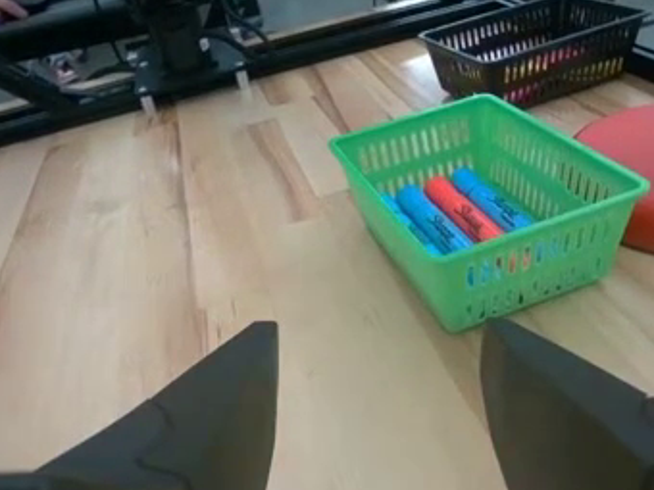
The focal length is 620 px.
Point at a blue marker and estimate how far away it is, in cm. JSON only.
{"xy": [418, 206], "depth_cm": 37.9}
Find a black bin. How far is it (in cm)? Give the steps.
Position in the image: (529, 52)
Edge pixels: (440, 79), (641, 21)
Size in the image = √((641 − 440)² + (79 − 21)²) = 209 px
Real size ≈ 16.6 cm
Distance = focal length × real size / size in the image = 620 × 16.6 / 209 = 49.2 cm
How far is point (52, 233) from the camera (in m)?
0.484
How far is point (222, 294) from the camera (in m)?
0.372
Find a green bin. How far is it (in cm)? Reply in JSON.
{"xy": [572, 187], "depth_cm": 33.0}
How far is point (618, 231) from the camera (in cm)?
29.0
